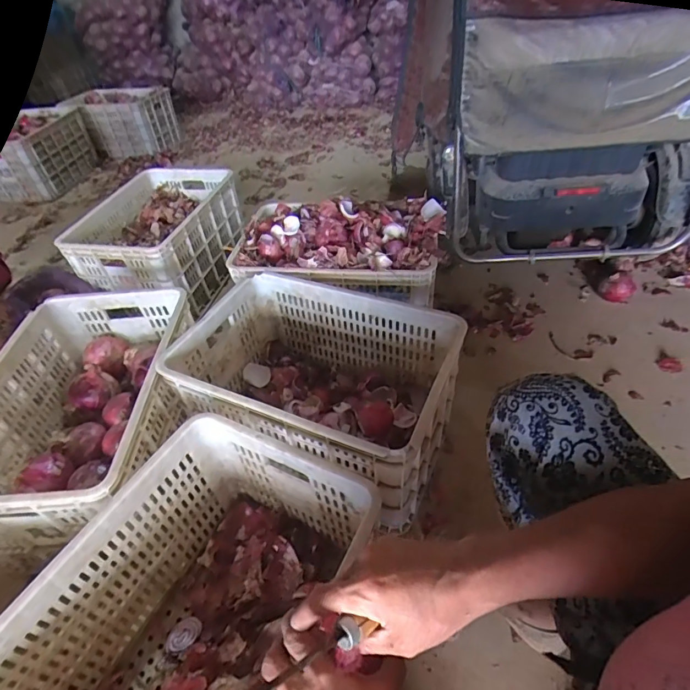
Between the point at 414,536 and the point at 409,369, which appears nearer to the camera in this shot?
the point at 414,536

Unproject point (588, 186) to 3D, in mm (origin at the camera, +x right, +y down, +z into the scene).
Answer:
(624, -406, 1104)

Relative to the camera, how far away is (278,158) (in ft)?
7.22

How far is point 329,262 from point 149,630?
2.618 feet

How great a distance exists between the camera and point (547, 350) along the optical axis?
1.15 meters

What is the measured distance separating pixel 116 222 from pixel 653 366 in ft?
5.28

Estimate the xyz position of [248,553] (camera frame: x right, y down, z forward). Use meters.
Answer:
(-0.177, 0.384, 0.791)

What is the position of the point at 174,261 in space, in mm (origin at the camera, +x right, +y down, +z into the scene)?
(-482, -236, 1219)

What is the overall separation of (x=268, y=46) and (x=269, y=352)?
2141 mm

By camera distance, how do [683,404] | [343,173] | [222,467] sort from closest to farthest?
1. [222,467]
2. [683,404]
3. [343,173]

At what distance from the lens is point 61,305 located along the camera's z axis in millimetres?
1012

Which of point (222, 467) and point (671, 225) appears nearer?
point (222, 467)

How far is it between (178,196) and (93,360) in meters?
0.76

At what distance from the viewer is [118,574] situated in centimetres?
66.3

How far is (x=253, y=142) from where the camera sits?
93.04 inches

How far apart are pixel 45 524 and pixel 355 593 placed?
63.8 cm

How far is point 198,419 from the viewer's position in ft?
2.34

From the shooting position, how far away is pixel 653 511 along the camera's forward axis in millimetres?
346

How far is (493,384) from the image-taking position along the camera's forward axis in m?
1.15

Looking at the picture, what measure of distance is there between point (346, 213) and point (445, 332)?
1.538 ft

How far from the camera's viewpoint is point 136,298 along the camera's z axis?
1008 millimetres

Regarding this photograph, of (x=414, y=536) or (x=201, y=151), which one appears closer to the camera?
(x=414, y=536)

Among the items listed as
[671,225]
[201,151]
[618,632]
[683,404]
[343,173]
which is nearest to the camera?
[618,632]
